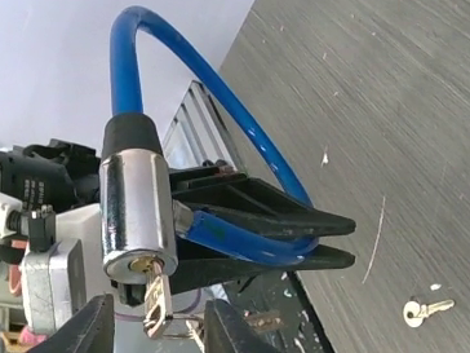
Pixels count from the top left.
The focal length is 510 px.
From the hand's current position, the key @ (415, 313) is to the right.
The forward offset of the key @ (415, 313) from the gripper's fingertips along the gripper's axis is 5.2 in.
